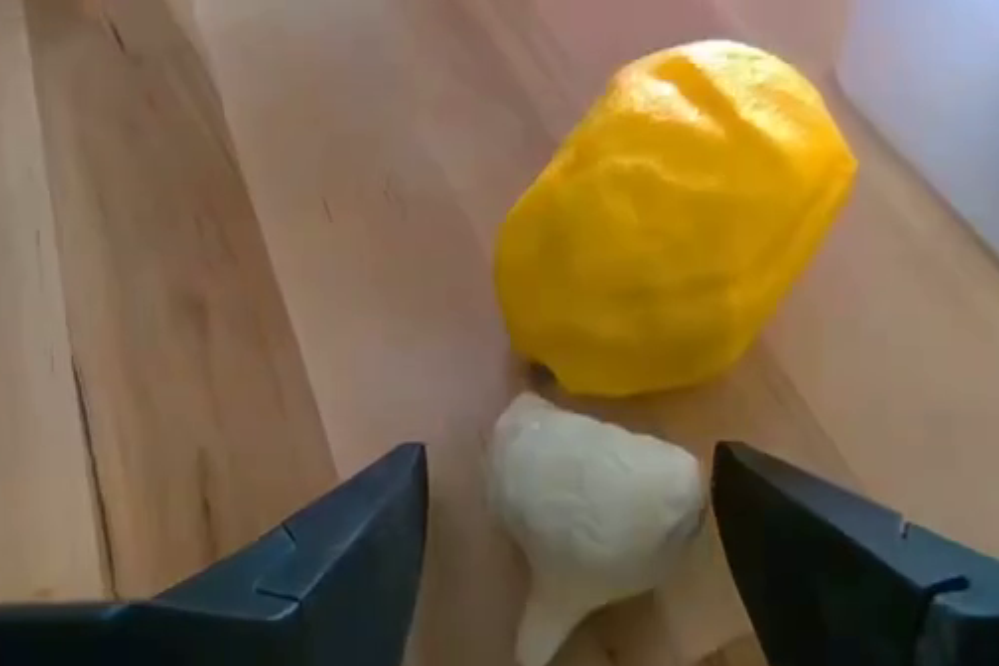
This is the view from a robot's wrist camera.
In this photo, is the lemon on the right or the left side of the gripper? Right.
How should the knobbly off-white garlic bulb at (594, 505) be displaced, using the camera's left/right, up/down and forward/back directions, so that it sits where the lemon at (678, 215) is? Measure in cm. Right 1.2 cm; up 4.2 cm; forward 0.1 cm.
